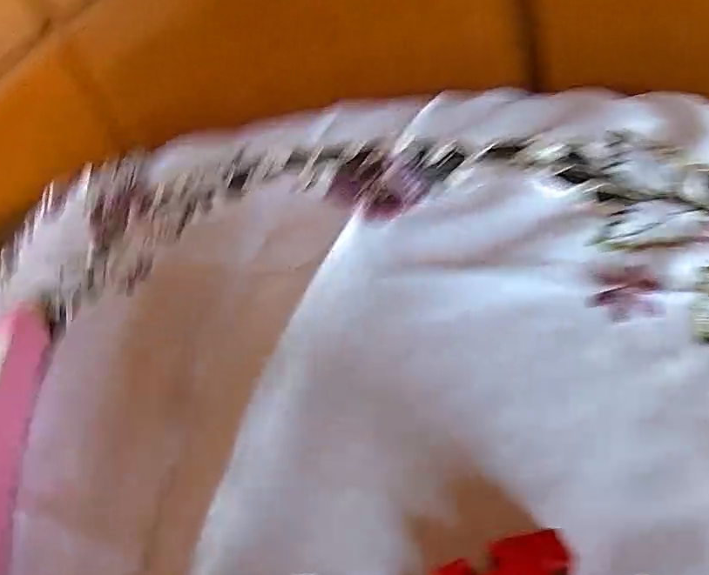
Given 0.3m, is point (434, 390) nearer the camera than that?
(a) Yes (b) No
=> a
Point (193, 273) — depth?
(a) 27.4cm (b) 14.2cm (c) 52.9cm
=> a
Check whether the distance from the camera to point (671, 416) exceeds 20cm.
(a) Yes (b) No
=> b
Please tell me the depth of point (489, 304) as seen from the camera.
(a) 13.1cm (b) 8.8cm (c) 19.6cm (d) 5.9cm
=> c
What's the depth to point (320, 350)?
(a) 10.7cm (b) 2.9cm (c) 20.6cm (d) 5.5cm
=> c
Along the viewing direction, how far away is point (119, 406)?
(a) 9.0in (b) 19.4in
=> a
